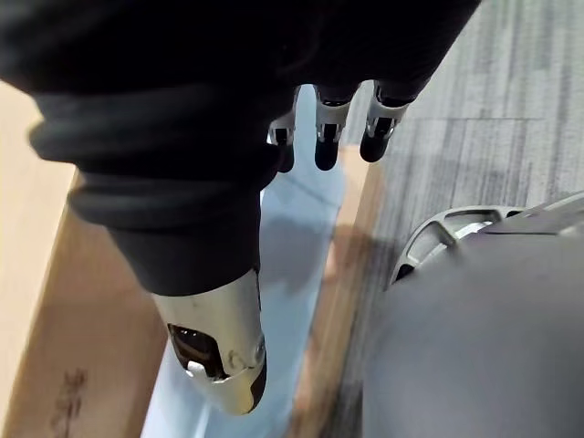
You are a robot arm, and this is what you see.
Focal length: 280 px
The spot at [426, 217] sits fifty-six centimetres from the camera.
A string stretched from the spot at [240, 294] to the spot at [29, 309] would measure seven centimetres.
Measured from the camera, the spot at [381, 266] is fifty-seven centimetres away.
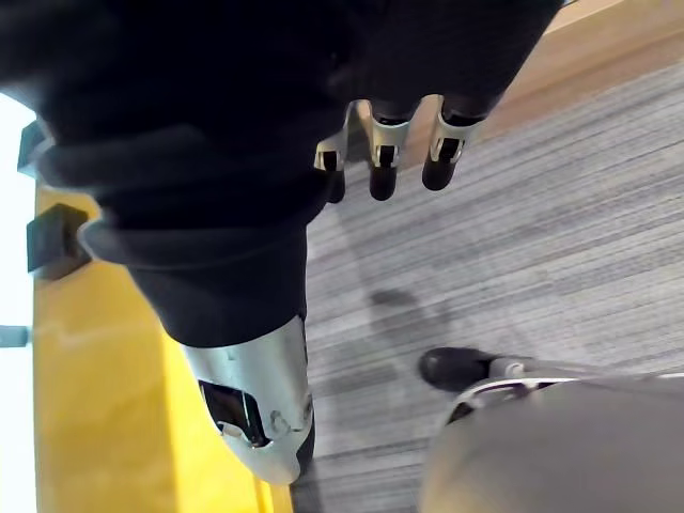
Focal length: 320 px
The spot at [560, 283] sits fifty-three centimetres from the camera.
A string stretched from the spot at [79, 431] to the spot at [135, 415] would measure twelve centimetres.
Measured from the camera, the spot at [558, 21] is forty-three centimetres away.
